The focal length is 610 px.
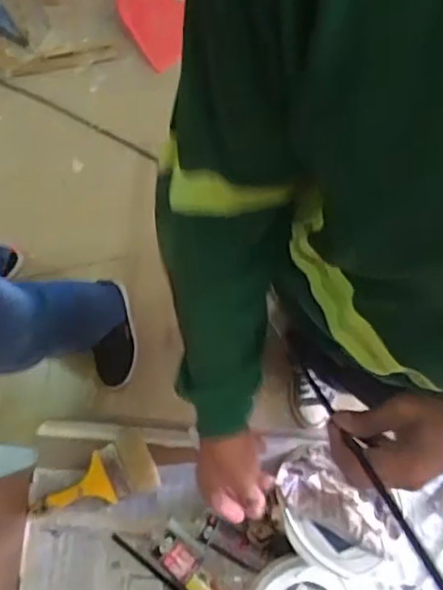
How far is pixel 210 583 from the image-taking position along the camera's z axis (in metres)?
1.017

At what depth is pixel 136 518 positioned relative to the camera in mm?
1068

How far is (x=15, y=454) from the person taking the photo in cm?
150.4

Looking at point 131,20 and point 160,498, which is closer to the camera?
point 160,498

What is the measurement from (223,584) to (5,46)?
1389 millimetres

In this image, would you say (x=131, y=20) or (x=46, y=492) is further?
(x=131, y=20)

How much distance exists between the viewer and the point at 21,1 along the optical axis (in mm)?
1418

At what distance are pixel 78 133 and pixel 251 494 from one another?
1174 millimetres

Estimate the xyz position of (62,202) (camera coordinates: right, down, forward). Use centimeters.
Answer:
(-40.7, -23.8, 154.7)

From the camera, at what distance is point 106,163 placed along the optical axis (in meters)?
1.568

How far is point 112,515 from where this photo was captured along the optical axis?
106.3 cm

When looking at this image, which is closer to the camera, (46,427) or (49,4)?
(46,427)

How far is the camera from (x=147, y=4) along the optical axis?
153.9 centimetres

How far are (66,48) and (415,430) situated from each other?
140.1 cm

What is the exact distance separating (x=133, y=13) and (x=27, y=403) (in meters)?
1.023

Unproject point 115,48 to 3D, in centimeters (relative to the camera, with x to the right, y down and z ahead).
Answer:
(-28.0, -65.1, 156.3)

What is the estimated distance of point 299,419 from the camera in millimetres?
1436

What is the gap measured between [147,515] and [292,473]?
331 mm

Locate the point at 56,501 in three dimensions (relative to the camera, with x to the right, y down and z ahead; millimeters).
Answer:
(-281, 350, 1056)

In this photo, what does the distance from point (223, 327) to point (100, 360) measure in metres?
0.957

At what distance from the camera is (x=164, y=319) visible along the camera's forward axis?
1528mm
